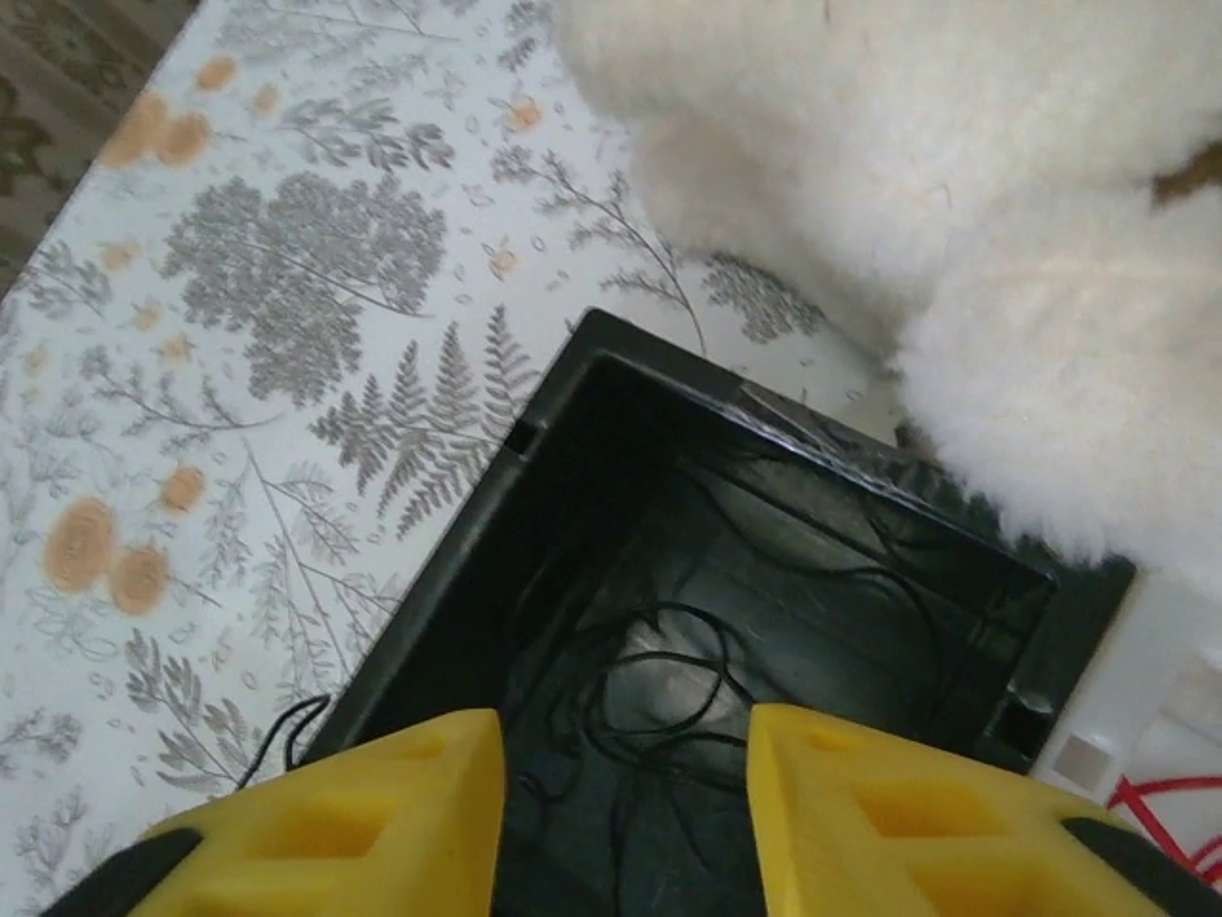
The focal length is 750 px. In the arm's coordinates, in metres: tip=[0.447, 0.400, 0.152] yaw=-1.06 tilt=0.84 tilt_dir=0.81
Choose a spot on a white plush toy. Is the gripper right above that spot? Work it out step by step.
White plush toy: at (940, 167)
Spot straight below the gripper: (764, 733)
Offset right in the image ≈ 0.053 m
Offset up in the image ≈ 0.092 m
Image right, in the arm's axes = (cos(yaw), sin(yaw)) = (cos(-1.06), sin(-1.06)) = (0.489, -0.872)
Image up, in the arm's axes = (-sin(yaw), cos(yaw)) = (0.872, 0.489)
Move = offset right × image right + offset up × image up = 0.053 × (0.489, -0.872) + 0.092 × (0.872, 0.489) = (0.106, -0.001) m
New position = tip + move = (0.447, 0.400) + (0.106, -0.001) = (0.553, 0.399) m
Distance to move = √(0.106² + (-0.001)²) = 0.106 m
Lined up (within 0.02 m)? 0.106 ≥ 0.02, so no
